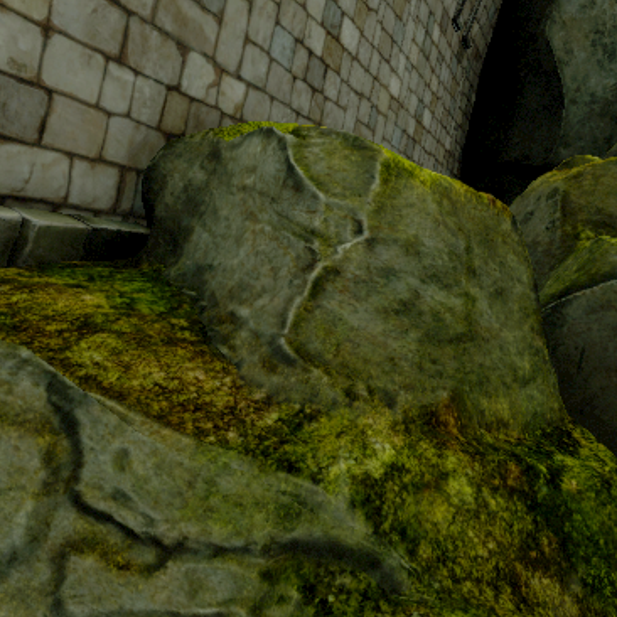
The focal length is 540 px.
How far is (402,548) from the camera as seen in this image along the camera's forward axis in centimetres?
169

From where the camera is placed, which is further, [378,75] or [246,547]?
[378,75]

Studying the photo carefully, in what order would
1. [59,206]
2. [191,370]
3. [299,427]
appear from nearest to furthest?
1. [299,427]
2. [191,370]
3. [59,206]

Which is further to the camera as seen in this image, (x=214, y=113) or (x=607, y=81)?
(x=607, y=81)

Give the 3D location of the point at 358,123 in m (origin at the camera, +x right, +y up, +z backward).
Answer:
(0.70, 2.63, -7.37)

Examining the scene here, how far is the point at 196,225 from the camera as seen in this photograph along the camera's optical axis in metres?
3.47

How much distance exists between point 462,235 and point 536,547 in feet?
4.34

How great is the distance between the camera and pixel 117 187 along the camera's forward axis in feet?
13.2

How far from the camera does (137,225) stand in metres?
4.19

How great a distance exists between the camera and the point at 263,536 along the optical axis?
1.67 meters

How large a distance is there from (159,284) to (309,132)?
1.33 meters

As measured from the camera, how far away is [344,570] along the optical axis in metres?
1.65

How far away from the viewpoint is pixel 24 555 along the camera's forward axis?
175cm

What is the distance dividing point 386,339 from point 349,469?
0.61 m

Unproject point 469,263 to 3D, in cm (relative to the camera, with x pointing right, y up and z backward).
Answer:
(76, 22, -251)

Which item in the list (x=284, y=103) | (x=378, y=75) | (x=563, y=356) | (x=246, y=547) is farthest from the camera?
(x=378, y=75)

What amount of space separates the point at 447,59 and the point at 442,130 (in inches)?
56.8

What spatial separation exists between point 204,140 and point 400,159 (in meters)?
1.70

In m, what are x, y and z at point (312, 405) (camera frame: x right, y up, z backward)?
(0.02, -0.35, -2.06)

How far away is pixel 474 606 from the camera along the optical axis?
5.23ft

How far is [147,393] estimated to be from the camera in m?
1.92

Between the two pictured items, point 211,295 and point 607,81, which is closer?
point 211,295

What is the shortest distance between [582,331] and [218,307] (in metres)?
2.18
